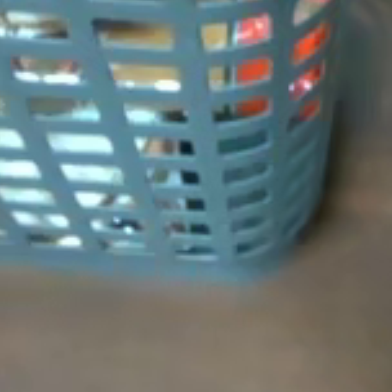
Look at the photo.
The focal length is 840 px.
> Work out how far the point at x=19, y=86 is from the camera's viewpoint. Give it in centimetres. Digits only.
34.1
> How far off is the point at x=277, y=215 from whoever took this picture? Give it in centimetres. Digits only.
41.9
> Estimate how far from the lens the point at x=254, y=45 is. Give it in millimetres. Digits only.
305
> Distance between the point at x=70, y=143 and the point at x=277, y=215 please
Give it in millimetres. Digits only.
102
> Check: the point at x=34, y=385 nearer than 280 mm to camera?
nope
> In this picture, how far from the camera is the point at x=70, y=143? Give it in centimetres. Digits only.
38.7
